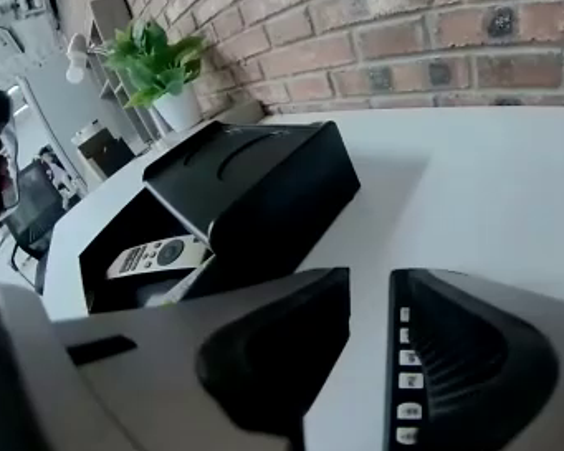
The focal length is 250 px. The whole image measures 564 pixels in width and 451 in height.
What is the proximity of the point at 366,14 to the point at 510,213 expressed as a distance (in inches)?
12.70

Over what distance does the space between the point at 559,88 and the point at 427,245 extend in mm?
272

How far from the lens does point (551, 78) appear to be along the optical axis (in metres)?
0.143

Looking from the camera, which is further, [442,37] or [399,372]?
[442,37]

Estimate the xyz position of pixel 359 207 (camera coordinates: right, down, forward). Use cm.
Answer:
(7.2, -1.5, 23.3)

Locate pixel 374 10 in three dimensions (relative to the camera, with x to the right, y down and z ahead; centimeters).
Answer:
(10.6, -28.9, 24.2)

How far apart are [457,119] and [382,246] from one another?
21.3cm

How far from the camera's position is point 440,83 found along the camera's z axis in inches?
10.07

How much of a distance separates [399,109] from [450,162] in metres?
0.174

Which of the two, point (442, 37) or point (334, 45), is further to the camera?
point (334, 45)

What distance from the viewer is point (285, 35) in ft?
1.249

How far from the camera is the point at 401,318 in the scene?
0.458 feet

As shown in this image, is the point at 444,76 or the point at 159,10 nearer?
the point at 444,76

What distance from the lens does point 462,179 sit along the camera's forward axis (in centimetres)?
18.7

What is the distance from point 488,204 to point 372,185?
11.6 centimetres

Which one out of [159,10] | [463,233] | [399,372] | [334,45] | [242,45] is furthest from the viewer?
[159,10]

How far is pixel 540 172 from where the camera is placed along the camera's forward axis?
14.0 centimetres

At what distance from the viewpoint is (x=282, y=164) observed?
0.184m

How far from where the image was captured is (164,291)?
0.908ft

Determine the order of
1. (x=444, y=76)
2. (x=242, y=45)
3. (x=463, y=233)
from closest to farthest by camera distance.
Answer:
(x=463, y=233)
(x=444, y=76)
(x=242, y=45)

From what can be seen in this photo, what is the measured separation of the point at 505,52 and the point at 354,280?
12.25 inches

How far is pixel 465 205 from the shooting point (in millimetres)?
170

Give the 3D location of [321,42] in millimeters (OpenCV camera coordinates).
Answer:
(46, -297, 341)
